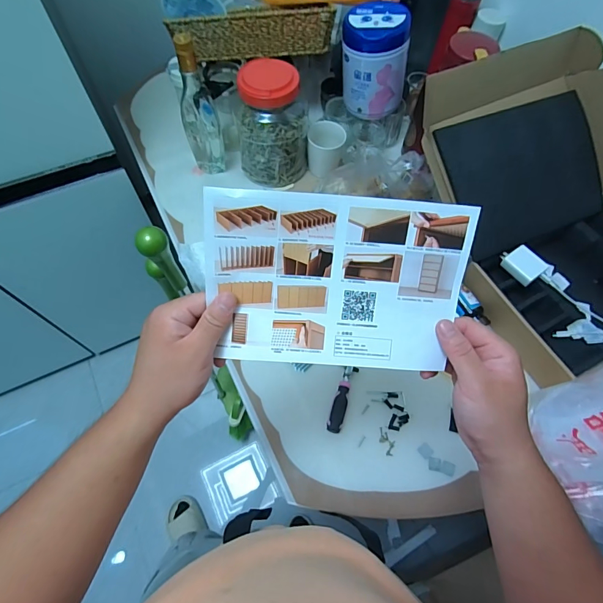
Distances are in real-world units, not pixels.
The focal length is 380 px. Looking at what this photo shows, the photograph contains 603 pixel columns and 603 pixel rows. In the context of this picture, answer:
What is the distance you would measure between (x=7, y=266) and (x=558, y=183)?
1.267 meters

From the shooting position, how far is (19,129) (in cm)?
90.5

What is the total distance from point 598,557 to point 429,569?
1068 mm

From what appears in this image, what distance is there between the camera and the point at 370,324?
1.064ft

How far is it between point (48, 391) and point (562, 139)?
5.453 feet

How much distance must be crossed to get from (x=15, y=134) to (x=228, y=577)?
3.488ft

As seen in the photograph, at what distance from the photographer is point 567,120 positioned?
73.1cm

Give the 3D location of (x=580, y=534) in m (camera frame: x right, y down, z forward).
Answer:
(0.205, 0.171, 0.280)

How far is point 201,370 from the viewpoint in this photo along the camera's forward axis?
11.60 inches

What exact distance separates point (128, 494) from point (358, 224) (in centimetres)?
27.9

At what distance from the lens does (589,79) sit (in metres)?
0.709

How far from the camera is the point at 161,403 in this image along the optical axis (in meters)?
0.289

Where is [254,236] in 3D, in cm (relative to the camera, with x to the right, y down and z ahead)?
(-3.6, -5.0, 29.4)

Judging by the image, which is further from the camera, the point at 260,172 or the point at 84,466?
the point at 260,172

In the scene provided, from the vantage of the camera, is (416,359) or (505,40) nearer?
(416,359)

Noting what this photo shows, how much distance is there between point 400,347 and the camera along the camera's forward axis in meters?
0.328

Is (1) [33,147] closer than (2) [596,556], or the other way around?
(2) [596,556]

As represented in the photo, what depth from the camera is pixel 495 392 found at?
0.967 ft

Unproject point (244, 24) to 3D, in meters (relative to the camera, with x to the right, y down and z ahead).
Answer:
(-0.110, -0.533, 0.733)

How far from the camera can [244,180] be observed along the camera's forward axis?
889mm

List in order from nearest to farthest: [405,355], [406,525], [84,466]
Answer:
1. [84,466]
2. [405,355]
3. [406,525]

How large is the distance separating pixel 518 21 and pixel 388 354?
88.5 centimetres

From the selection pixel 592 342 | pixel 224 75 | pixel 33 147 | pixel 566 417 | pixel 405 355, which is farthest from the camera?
pixel 33 147
